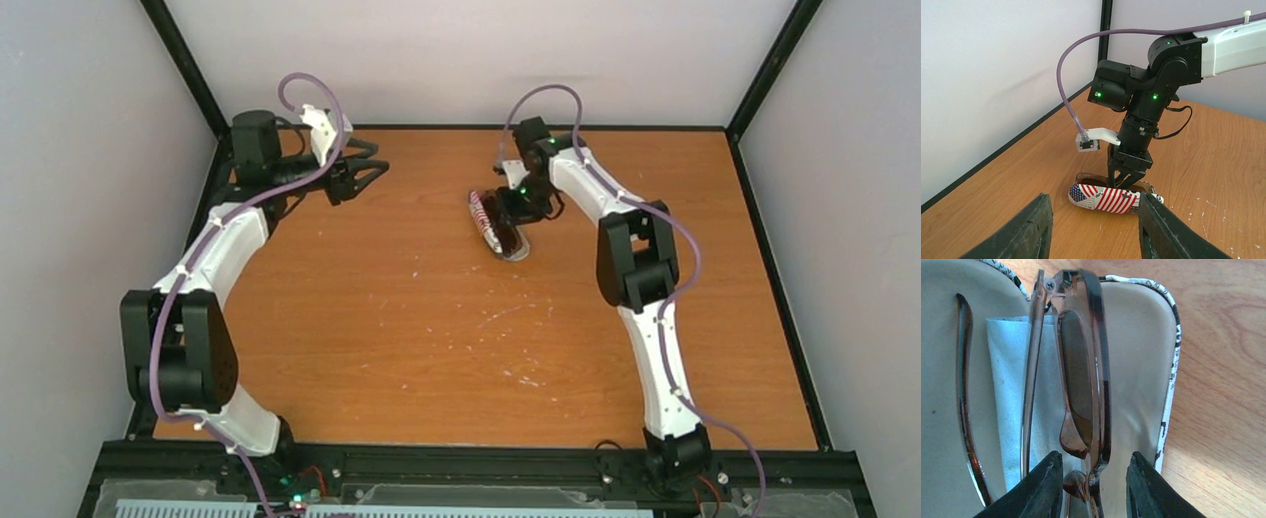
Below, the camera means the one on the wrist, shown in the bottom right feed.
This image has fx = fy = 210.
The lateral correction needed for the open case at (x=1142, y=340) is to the right.
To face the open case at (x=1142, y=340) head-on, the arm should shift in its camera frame up.
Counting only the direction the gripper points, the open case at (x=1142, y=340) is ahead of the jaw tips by 2.5 cm.
